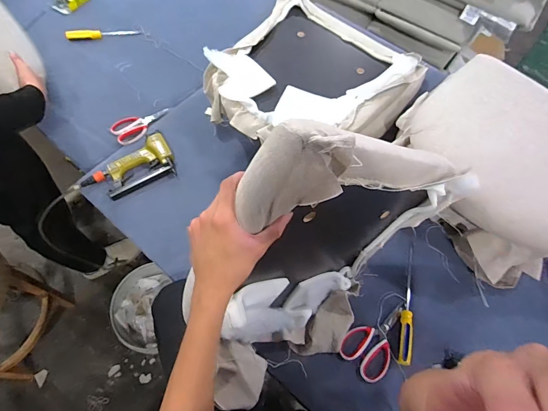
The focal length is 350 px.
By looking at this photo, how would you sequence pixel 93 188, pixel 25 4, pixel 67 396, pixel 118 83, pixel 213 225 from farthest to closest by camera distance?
pixel 67 396
pixel 25 4
pixel 118 83
pixel 93 188
pixel 213 225

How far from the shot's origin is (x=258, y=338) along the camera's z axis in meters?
0.72

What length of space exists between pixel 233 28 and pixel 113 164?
2.175 ft

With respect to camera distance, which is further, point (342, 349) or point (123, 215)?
point (123, 215)

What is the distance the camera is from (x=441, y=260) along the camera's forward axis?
845 mm

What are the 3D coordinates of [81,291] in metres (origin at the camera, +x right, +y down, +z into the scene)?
(-0.854, 0.383, 1.546)

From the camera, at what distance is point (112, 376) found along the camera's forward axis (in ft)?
4.56

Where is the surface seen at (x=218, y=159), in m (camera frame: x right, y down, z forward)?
(-0.156, -0.131, 0.983)

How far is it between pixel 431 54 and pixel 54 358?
209.6 cm

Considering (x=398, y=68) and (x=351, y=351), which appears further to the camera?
(x=398, y=68)

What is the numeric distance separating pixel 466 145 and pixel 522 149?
10.5cm

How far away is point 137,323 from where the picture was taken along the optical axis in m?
1.25

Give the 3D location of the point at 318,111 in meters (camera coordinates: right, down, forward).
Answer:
(0.114, -0.239, 0.884)

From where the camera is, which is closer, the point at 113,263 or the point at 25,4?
the point at 25,4

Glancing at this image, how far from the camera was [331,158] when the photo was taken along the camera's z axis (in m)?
0.37

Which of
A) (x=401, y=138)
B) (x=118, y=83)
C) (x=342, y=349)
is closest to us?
(x=342, y=349)

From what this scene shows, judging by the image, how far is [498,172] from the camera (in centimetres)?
67.5

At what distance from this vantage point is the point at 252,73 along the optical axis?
926 mm

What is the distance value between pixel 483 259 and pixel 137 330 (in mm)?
1106

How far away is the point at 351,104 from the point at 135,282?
97.0 cm

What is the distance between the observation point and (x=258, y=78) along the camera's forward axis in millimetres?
923

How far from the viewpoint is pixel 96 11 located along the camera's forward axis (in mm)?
1270

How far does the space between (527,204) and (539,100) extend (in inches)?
12.03
